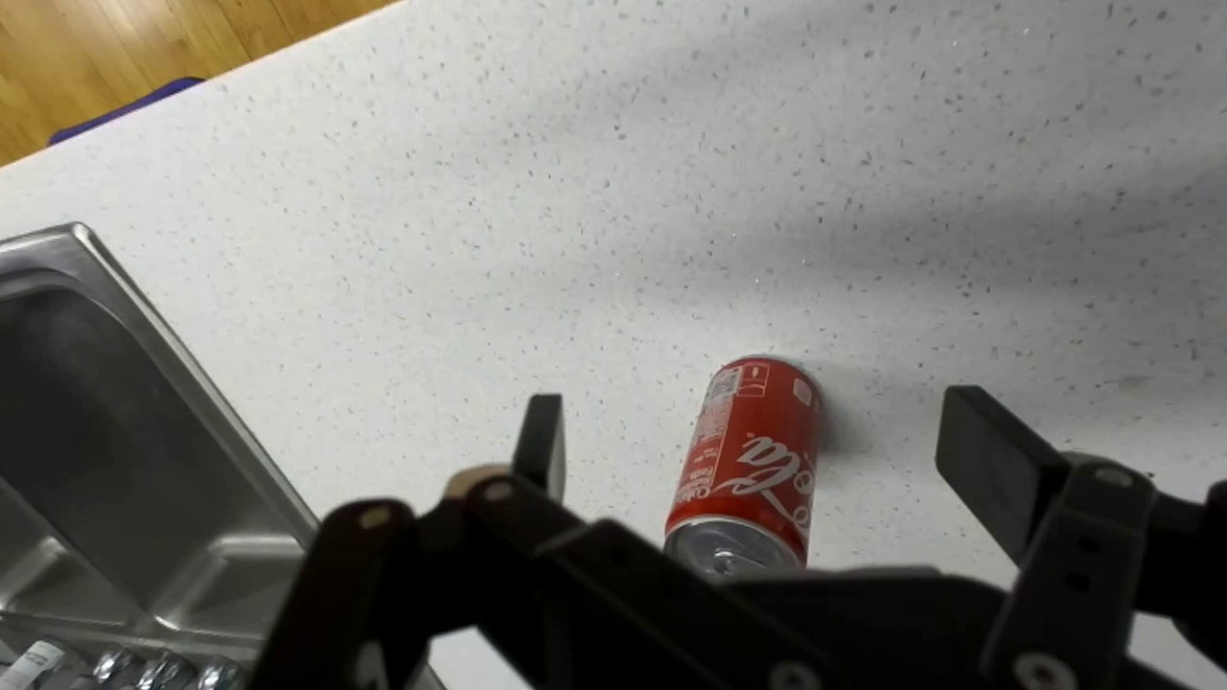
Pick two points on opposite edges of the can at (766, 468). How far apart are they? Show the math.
Actual span ≈ 5.3 cm
Edge pixels: (685, 459), (814, 474)
Apparent span = √((814 - 685)² + (474 - 459)²) = 130 px
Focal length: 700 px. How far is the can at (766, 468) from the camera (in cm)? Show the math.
Depth = focal length × actual span / apparent span = 700 × 5.3 / 130 = 28.5 cm
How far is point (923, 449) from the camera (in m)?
0.34
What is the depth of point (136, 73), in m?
1.55
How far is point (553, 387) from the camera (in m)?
0.39
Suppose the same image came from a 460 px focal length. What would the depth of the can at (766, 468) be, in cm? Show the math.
Depth = focal length × actual span / apparent span = 460 × 5.3 / 130 = 18.8 cm
